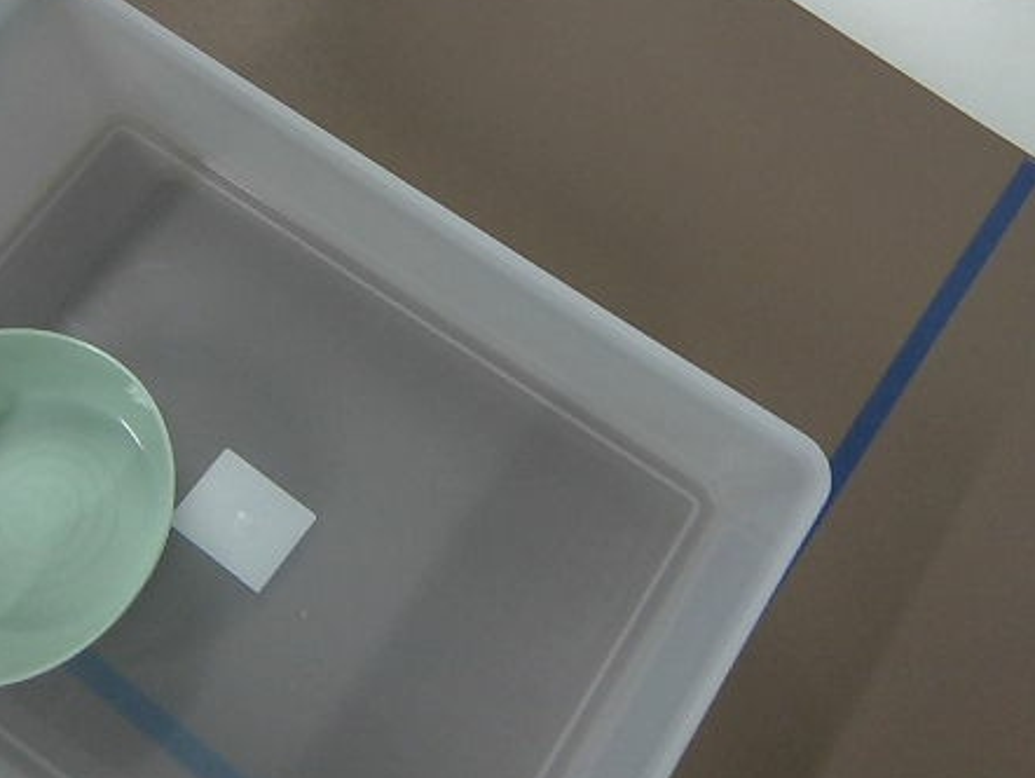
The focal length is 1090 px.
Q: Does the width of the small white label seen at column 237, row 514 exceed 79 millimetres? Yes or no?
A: no
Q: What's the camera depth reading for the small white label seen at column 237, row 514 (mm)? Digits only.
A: 413
